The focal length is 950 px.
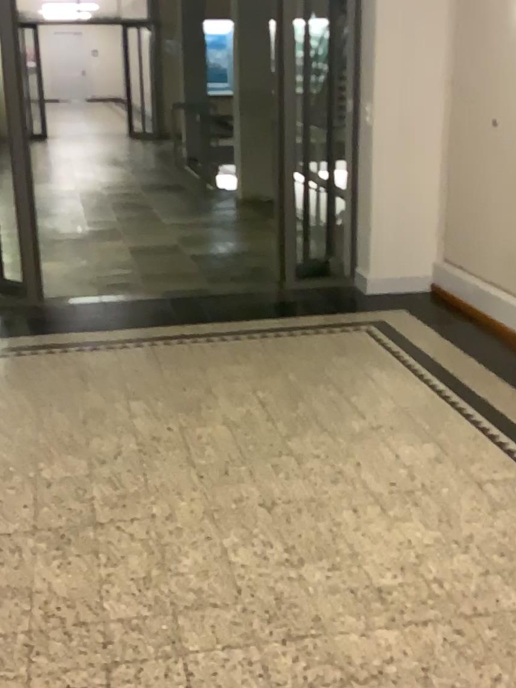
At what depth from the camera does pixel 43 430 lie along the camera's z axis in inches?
159

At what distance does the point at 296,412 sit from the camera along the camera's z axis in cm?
421

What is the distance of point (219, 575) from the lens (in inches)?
115

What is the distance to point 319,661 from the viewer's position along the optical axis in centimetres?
249

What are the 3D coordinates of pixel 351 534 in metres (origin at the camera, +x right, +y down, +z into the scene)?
(0.31, 0.63, 3.15)

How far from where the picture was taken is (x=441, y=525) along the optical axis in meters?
3.20

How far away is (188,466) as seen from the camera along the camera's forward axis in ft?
12.1

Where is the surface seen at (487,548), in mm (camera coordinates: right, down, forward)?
(735, 655, 3050)

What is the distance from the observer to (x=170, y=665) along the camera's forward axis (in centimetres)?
248

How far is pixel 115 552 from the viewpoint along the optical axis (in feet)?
10.0

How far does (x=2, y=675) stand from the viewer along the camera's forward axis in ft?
8.02
